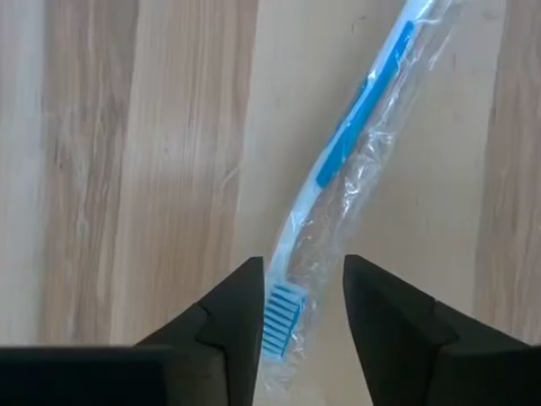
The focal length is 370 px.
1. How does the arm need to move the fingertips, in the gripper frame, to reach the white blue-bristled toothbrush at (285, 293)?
0.6 centimetres to the left, 2.1 centimetres down, 2.0 centimetres forward
